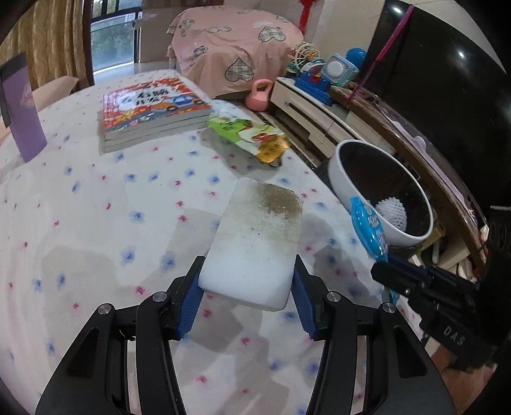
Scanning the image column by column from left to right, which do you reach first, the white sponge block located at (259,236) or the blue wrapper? the white sponge block
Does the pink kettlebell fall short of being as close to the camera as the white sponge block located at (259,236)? yes
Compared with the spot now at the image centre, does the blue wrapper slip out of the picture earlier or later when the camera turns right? later
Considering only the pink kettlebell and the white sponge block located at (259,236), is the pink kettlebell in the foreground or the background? the background
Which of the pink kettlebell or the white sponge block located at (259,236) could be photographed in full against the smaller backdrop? the white sponge block
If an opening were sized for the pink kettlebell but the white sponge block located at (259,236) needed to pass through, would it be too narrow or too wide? too wide
